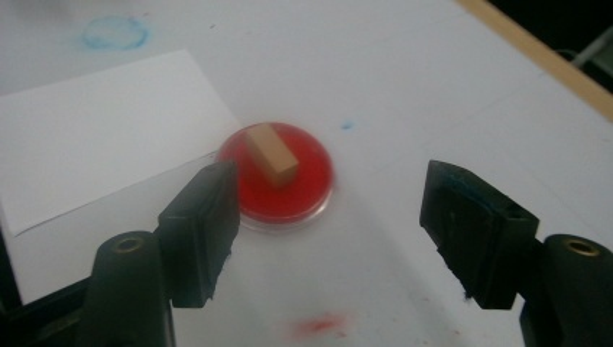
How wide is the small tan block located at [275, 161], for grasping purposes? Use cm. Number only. 2.0
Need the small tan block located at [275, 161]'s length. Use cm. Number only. 4.1
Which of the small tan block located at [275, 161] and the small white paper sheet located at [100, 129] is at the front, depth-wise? small tan block
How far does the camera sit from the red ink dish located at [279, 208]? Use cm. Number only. 19.0
